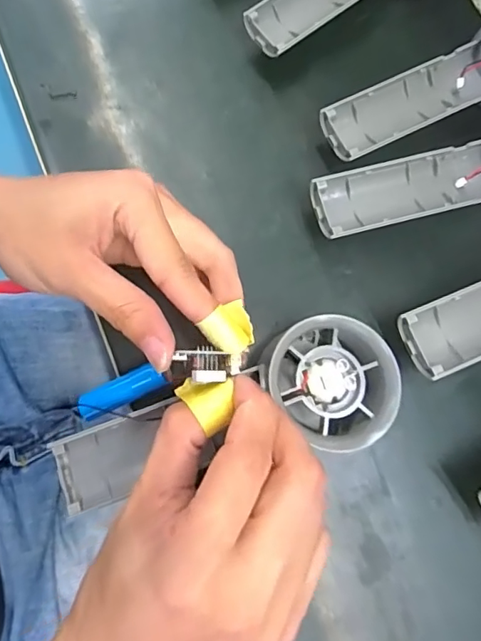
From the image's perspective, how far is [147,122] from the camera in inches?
11.44

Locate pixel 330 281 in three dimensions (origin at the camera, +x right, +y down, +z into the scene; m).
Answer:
(0.051, -0.025, 0.293)

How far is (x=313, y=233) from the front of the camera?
30.0 cm

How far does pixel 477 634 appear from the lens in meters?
0.289

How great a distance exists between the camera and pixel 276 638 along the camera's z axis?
19.8cm

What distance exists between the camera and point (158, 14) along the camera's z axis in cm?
29.7

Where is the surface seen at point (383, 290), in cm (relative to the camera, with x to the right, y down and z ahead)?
(8.1, -2.0, 29.8)

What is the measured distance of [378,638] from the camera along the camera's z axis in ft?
0.911

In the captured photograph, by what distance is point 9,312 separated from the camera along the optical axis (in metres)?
0.419

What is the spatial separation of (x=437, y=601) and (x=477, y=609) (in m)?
0.021

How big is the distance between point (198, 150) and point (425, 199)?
0.133 meters

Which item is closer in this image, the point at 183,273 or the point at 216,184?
the point at 183,273

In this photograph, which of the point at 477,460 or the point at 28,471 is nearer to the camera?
the point at 477,460

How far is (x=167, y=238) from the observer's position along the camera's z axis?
0.697ft

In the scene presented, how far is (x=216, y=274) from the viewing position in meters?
0.229

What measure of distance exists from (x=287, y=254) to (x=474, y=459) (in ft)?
0.474

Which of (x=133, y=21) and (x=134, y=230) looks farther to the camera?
(x=133, y=21)

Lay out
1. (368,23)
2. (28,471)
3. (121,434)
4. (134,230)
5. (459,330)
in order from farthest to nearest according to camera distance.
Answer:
1. (28,471)
2. (368,23)
3. (459,330)
4. (121,434)
5. (134,230)

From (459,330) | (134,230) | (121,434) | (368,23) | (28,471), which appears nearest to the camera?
(134,230)

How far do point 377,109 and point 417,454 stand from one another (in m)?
0.191

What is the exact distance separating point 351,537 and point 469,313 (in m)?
0.129

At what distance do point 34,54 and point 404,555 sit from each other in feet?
1.150

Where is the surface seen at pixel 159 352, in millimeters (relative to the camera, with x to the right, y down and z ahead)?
(-34, 11, 212)
